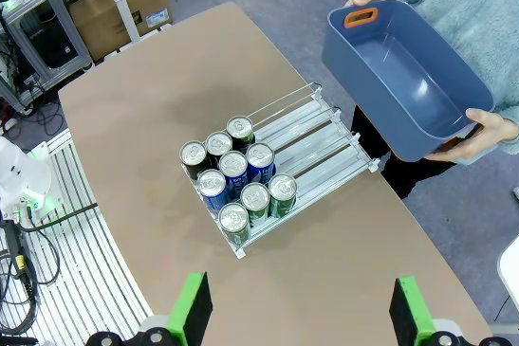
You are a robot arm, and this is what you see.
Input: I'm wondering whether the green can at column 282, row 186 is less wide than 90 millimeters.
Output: Yes.
